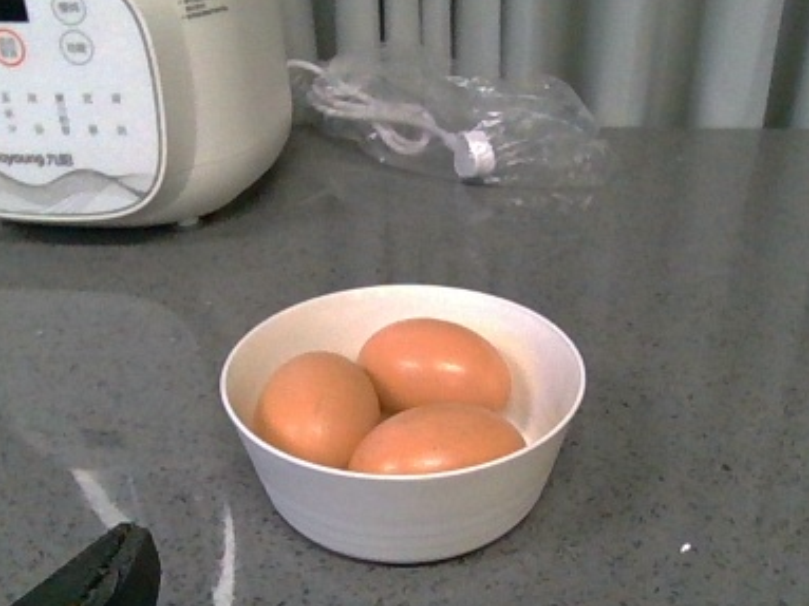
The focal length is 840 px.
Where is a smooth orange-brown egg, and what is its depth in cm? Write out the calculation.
Location: (421, 360)
Endpoints: (364, 366), (506, 361)
Size in pixels = sqrt((506 - 364)^2 + (366 - 361)^2) = 142 px
True size: about 5.1 cm
Distance from the camera = focal length * true size / size in pixels = 840 * 5.1 / 142 = 30.2 cm
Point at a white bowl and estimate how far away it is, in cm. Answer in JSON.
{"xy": [387, 518], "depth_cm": 24.2}
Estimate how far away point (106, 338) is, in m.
0.397
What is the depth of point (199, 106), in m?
0.456
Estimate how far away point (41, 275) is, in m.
0.459
